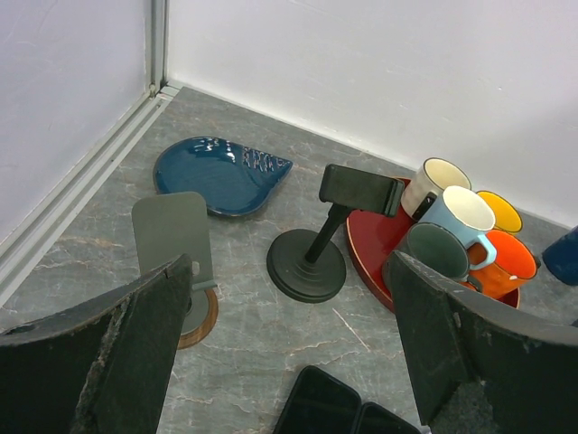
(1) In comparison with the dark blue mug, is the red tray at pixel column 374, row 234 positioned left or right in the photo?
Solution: Left.
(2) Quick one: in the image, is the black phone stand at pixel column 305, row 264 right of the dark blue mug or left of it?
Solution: Left.
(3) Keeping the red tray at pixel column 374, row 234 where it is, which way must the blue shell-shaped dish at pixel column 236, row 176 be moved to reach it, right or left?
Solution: Right.
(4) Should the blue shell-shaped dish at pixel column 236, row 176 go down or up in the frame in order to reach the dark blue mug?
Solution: Down.
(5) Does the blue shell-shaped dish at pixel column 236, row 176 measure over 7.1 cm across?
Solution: Yes.
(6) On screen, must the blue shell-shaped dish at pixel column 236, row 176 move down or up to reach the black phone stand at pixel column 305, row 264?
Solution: Down.
